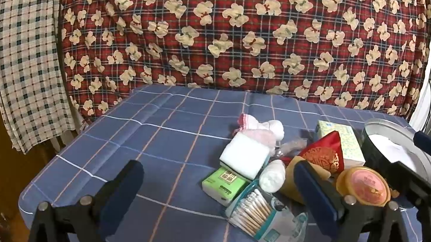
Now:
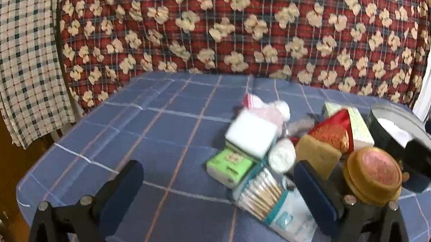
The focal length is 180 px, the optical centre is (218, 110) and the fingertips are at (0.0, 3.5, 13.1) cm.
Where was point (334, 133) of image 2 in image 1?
[324, 154]
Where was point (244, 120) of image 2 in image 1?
[238, 142]
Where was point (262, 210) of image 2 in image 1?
[252, 227]
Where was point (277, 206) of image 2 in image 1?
[266, 223]
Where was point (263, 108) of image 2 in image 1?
[257, 129]
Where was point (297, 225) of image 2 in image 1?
[284, 241]
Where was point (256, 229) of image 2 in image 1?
out of view
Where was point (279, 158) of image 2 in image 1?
[268, 180]
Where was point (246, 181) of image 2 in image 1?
[238, 200]
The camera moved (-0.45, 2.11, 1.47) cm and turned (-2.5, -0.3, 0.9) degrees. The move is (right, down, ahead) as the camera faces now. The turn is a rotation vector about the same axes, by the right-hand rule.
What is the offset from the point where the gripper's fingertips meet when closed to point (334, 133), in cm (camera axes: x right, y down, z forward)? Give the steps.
In image 1: (324, 154)
Lens distortion: too large to triangulate
Depth ≈ 22.0 cm
Right of the camera ≈ 16.8 cm
Down from the camera ≈ 3.3 cm
Offset = (right, down, depth) − fingertips = (16.8, 3.3, 22.0) − (0.0, 3.5, 13.1) = (16.8, -0.2, 8.9) cm
Between the fingers? no
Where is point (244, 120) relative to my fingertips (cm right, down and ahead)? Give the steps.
In image 1: (238, 142)
Lens distortion: small
Without the rotation = (238, 142) rotated by (2.5, 0.3, -0.9) degrees = (239, 134)
Disparity in y = 134 − 120 = 14 px
Pixels from centre = 134 − 110 = 24 px
Depth = (focal length × move down − pixels from centre × move ahead) / disparity = (180 × 2.11 − 24 × 1.47) / 14 = (379.8 − 35.28) / 14 = 344.52 / 14 = 24.6 cm
Right of the camera ≈ 3.7 cm
Down from the camera ≈ 1.4 cm
Offset = (right, down, depth) − fingertips = (3.7, 1.4, 24.6) − (0.0, 3.5, 13.1) = (3.7, -2.1, 11.5) cm
Between the fingers? no
